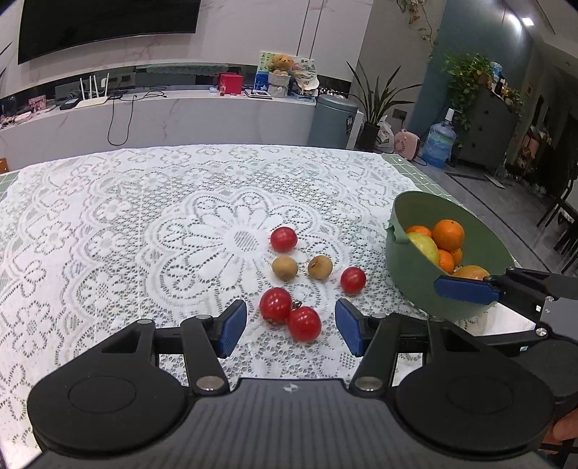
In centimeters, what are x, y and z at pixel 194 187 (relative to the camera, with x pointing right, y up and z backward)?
(-15.0, 8.4, -39.8)

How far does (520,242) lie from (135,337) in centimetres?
230.0

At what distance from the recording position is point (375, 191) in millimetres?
509

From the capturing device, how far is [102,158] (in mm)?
426

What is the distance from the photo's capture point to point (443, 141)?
2039 mm

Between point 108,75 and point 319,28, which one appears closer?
point 108,75

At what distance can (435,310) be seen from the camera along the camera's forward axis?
262 mm

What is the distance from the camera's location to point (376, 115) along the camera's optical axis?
1843mm

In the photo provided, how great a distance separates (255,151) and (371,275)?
363 millimetres

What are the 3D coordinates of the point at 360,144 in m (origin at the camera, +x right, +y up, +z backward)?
(0.544, 0.753, -1.957)

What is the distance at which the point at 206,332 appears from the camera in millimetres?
99

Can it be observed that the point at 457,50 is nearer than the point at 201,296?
No

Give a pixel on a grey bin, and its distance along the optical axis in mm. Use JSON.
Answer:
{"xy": [334, 115], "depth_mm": 1438}

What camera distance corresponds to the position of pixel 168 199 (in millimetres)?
363

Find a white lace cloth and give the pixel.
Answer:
(145, 224)

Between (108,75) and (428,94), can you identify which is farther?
(428,94)

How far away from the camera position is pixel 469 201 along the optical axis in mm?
1766

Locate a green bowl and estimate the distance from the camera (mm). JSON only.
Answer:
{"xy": [408, 267], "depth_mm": 265}

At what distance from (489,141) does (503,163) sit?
0.697 m

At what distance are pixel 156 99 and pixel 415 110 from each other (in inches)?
85.51
